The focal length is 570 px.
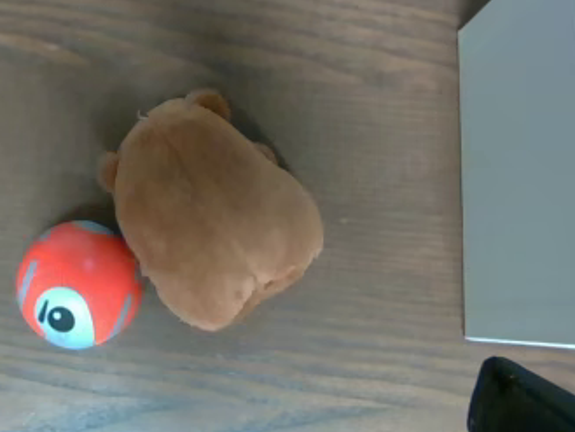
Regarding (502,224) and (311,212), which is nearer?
(311,212)

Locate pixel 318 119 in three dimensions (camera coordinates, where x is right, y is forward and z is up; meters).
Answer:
(0.017, 0.336, 0.056)

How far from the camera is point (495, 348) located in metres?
0.336

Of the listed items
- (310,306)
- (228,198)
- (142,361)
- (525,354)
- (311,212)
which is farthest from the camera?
(525,354)

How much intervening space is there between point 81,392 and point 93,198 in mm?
101

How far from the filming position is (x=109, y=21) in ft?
1.045

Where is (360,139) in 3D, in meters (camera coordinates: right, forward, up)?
(0.041, 0.340, 0.045)

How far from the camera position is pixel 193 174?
22.9 cm

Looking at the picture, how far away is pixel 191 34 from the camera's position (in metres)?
0.328

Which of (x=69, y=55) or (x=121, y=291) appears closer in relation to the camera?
(x=121, y=291)

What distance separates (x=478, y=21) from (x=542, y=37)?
68mm

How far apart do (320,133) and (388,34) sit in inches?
3.14

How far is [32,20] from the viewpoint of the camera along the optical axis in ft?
1.011

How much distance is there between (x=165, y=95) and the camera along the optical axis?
0.318 meters

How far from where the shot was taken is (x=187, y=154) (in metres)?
0.231

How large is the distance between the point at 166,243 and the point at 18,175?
12.0cm

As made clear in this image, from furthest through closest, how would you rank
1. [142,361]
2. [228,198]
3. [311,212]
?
[142,361]
[311,212]
[228,198]

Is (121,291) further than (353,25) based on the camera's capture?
No

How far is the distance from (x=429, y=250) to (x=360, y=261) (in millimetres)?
40

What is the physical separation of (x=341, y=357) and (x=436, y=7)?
0.221 meters

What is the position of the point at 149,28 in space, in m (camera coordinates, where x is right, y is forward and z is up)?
(-0.081, 0.323, 0.111)

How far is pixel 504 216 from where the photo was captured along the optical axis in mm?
303

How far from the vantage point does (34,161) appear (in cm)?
29.5
